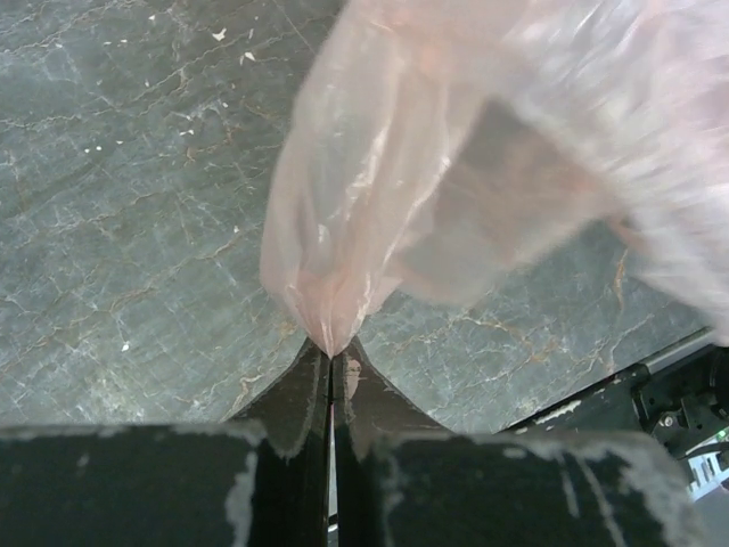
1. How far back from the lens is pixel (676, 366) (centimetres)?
roughly 44.8 cm
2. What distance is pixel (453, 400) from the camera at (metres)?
roughly 0.383 m
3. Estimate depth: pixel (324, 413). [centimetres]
roughly 8.7 cm
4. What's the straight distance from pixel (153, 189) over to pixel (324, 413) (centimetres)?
roughly 28.6 cm
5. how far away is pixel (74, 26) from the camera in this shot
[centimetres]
roughly 31.7 cm
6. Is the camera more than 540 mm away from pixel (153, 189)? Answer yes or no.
no
